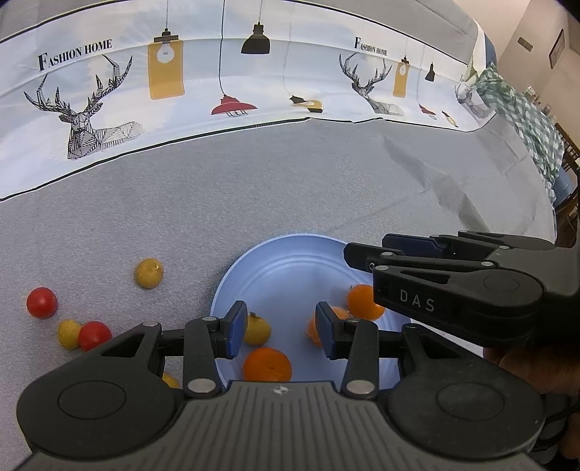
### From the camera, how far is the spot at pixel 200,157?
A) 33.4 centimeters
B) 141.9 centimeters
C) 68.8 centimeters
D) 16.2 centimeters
A

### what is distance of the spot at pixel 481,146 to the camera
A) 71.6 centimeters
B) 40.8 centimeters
A

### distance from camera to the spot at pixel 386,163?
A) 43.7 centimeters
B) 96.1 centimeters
A

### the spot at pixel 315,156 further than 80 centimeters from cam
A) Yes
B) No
B

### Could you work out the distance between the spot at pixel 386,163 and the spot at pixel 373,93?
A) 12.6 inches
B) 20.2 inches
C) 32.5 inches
A

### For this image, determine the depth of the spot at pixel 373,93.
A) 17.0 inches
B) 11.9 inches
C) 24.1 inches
C

